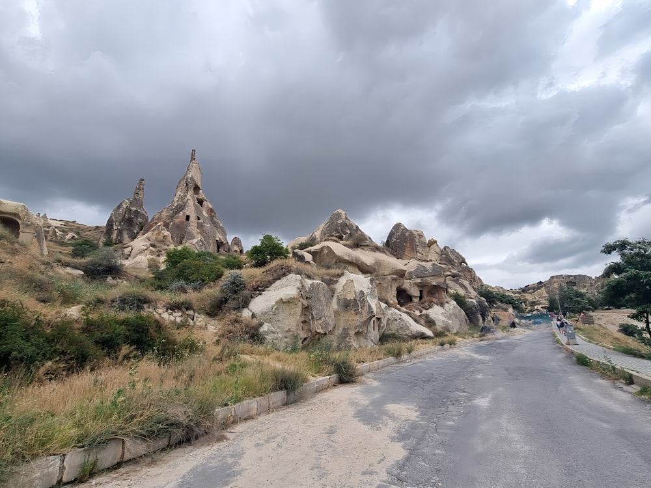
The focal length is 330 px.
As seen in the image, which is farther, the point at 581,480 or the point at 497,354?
the point at 497,354

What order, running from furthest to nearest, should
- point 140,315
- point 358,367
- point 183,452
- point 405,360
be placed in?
point 405,360
point 358,367
point 140,315
point 183,452

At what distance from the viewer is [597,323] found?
1601 inches

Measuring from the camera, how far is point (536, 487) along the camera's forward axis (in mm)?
3021

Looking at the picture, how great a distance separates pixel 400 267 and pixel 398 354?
54.8 ft

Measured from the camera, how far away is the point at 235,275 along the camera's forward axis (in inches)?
528

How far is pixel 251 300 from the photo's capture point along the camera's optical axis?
12.7 metres

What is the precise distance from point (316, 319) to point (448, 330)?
769 inches

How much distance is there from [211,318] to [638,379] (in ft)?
39.7

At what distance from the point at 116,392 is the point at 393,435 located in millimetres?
3685

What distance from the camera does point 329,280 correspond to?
16.3 metres

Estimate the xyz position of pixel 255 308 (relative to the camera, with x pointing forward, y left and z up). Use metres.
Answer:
(12.16, 2.55, -2.34)

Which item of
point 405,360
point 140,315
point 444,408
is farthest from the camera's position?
point 405,360

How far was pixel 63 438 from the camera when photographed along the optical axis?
3.26 meters

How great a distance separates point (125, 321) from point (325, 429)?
16.8 feet

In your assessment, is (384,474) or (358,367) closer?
(384,474)

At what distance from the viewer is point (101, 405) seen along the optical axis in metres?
3.85

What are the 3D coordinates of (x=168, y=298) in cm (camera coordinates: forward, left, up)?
(1173, 553, -194)

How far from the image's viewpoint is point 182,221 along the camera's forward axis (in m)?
44.5

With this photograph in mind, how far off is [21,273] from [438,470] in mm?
12177

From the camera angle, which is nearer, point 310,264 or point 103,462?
point 103,462

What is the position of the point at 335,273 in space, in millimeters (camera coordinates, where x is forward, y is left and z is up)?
(17094, -517, -1519)

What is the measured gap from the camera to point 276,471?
3.47 meters
